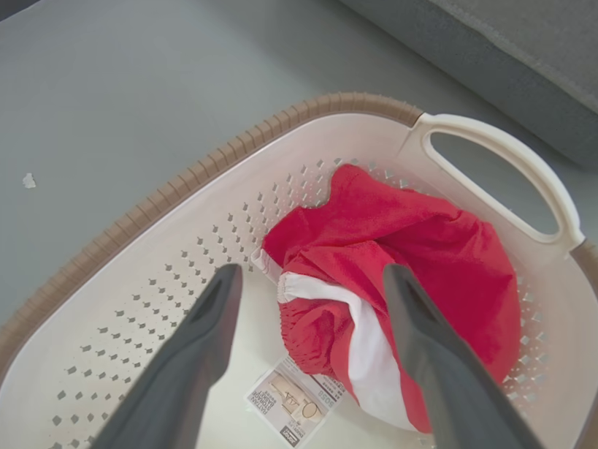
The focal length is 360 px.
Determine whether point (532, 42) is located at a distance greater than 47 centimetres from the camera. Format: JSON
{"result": false}
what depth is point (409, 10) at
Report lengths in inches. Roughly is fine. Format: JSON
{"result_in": 12}
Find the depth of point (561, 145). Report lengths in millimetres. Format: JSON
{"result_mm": 292}
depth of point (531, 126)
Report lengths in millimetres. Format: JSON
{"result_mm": 301}
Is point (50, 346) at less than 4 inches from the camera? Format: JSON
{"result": false}
